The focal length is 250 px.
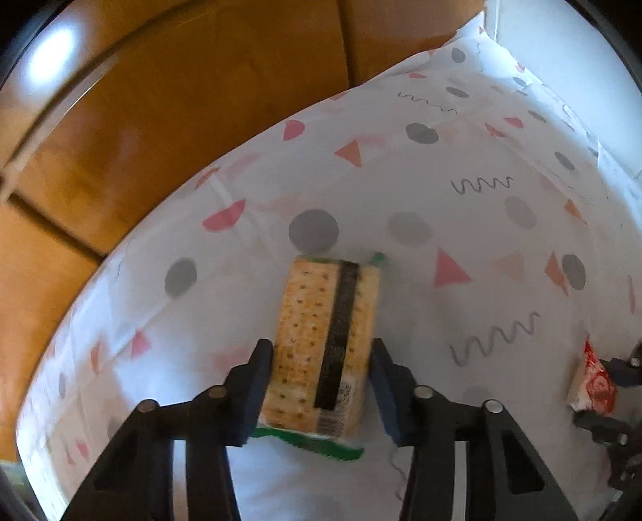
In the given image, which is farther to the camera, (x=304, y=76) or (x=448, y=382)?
(x=304, y=76)

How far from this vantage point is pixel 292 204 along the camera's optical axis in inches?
6.62

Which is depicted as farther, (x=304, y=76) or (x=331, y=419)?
(x=304, y=76)

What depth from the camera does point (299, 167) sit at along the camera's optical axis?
182 millimetres

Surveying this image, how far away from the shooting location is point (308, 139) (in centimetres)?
19.6

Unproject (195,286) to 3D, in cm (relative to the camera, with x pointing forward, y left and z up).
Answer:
(15.6, 8.6, -0.6)

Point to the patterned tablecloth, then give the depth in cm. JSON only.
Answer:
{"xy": [441, 225], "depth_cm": 14.5}

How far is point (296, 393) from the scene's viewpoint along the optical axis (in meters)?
0.100

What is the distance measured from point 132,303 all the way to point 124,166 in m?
0.137

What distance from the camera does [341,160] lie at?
17.9cm

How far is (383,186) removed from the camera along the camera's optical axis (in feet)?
0.535

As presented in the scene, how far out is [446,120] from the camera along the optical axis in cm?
18.7

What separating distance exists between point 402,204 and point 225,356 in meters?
0.149

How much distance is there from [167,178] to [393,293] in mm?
246

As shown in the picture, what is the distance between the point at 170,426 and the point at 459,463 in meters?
0.139

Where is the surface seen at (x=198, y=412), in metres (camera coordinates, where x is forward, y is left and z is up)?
(0.062, 0.037, -0.042)

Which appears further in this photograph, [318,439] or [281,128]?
[281,128]

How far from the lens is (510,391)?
9.8 centimetres

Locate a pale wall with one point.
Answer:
(562, 60)

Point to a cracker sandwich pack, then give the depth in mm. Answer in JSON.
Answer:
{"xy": [321, 329], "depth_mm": 113}
